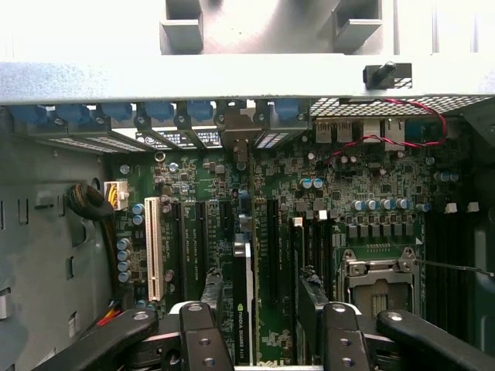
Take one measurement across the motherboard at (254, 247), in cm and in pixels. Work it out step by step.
Actual size ≈ 27.2 cm
Edges: (119, 261), (425, 230)
Apparent size = √((425 − 119)² + (261 − 230)²) = 308 px
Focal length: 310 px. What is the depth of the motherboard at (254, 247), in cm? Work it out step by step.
Distance = focal length × actual size / apparent size = 310 × 27.2 / 308 = 27.4 cm
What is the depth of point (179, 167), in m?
0.264
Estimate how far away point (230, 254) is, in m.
0.268
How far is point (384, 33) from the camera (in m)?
0.288
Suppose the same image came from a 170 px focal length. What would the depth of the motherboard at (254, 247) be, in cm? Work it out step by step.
Distance = focal length × actual size / apparent size = 170 × 27.2 / 308 = 15.0 cm
